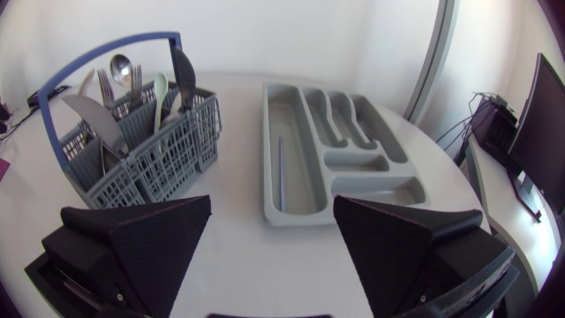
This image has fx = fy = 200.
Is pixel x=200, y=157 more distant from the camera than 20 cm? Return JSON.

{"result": true}

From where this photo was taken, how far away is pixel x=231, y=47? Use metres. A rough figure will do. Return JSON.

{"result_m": 0.63}

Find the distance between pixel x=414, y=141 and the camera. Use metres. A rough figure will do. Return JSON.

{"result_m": 0.47}

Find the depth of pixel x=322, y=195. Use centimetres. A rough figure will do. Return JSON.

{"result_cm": 26}

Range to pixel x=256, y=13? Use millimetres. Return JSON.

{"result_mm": 561}

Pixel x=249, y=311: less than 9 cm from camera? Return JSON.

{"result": false}

